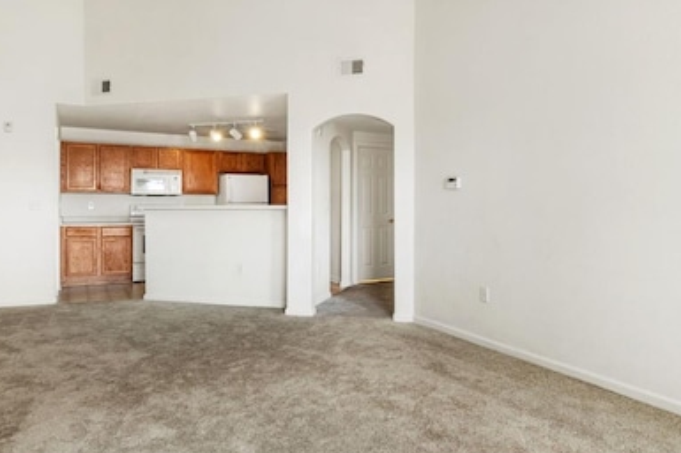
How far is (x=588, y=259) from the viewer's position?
3461 mm

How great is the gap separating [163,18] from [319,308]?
3707mm

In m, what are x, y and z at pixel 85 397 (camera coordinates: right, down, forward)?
(-1.59, 1.06, 3.25)

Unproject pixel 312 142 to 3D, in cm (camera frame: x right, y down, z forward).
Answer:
(-29, -90, 532)

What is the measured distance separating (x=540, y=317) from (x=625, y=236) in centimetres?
91

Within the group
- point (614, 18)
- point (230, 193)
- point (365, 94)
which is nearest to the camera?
point (614, 18)

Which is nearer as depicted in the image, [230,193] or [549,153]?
[549,153]

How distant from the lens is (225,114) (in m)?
6.39

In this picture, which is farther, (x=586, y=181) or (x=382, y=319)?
(x=382, y=319)

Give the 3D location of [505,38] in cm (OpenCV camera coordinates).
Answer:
(135, -155, 402)

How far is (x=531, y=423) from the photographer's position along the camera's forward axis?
282 cm

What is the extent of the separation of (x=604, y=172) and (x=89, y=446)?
11.3 ft

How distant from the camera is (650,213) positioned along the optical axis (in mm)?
3104

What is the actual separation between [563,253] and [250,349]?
258 centimetres

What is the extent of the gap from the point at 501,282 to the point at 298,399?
1.95 metres

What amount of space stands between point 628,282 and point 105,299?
19.0ft

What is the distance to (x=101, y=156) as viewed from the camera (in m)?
7.89

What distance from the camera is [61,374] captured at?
3681 mm

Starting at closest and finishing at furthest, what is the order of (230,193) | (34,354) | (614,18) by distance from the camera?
(614,18) → (34,354) → (230,193)

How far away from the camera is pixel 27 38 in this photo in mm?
5763

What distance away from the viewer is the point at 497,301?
13.7 ft

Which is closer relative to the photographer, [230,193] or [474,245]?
[474,245]

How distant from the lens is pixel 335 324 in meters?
5.04
